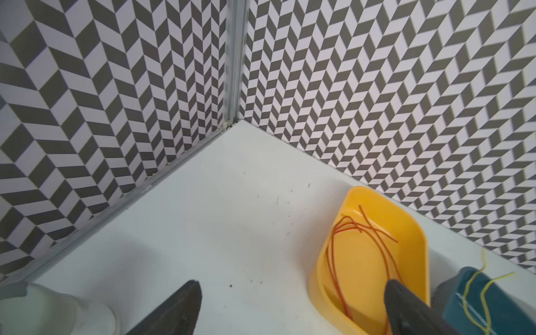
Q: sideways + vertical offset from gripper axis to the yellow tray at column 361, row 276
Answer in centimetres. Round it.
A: 14 right; 22 down
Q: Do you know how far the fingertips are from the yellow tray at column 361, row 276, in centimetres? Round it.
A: 31
